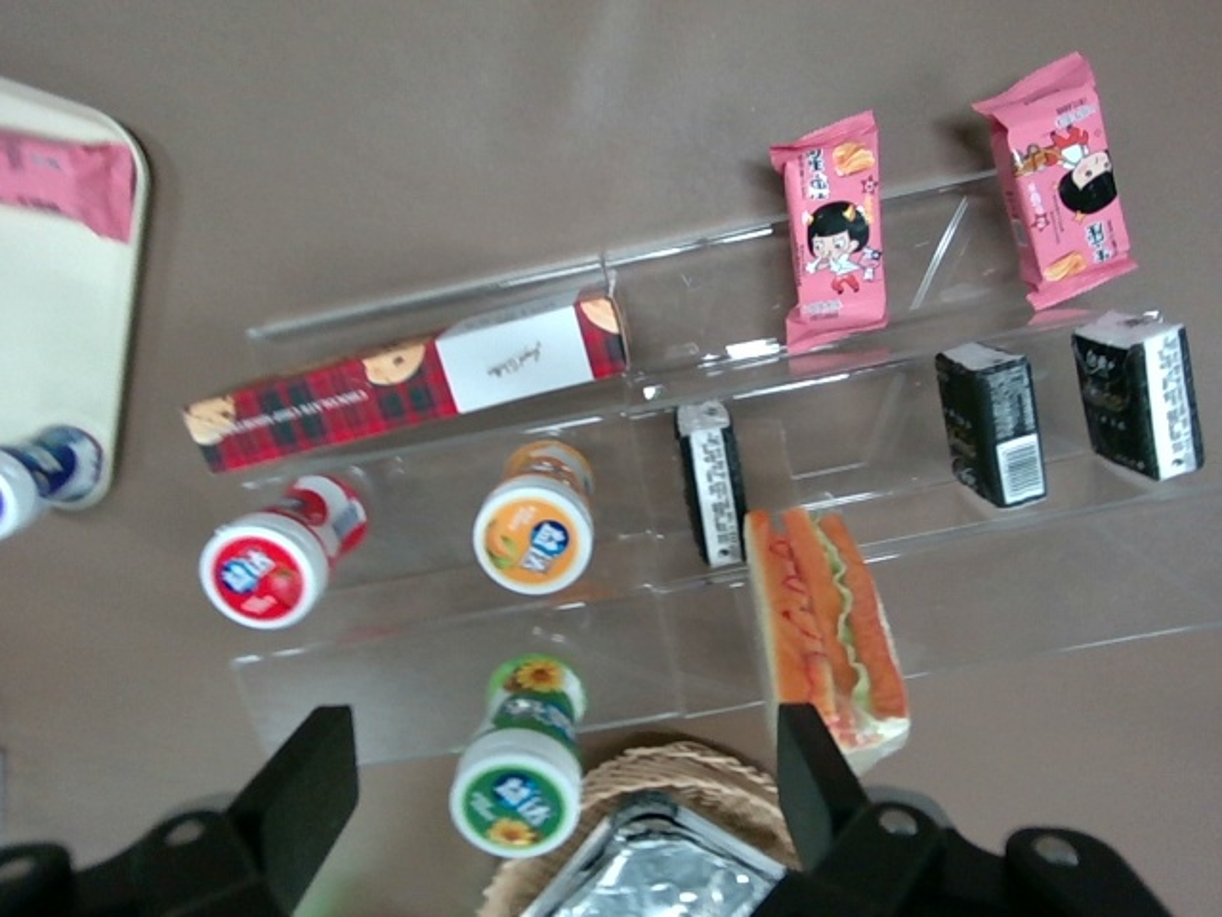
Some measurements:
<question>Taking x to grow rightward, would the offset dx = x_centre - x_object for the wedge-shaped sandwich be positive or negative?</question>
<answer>negative</answer>
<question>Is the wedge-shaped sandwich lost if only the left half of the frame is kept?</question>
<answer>yes</answer>
